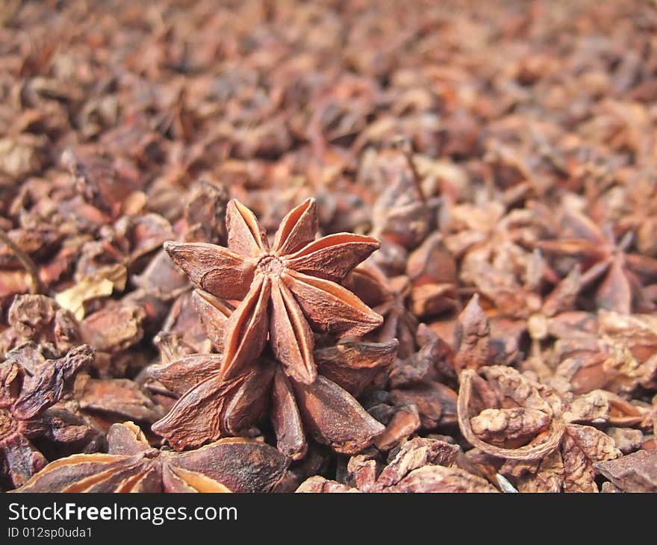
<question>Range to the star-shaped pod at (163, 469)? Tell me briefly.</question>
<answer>Maybe 4.2 in.</answer>
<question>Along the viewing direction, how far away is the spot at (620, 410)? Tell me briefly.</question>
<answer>Around 4.9 in.</answer>
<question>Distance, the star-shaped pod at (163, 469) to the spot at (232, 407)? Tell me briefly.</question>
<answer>~0.4 in</answer>
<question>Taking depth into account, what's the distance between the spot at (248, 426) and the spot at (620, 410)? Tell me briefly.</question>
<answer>It comes to 1.9 in.</answer>
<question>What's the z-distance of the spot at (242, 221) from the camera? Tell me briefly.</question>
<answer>The camera is 4.5 in from the spot at (242, 221).</answer>
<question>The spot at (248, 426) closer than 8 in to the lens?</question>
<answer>yes</answer>
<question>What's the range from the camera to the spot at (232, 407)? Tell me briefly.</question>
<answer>Around 4.3 in.</answer>
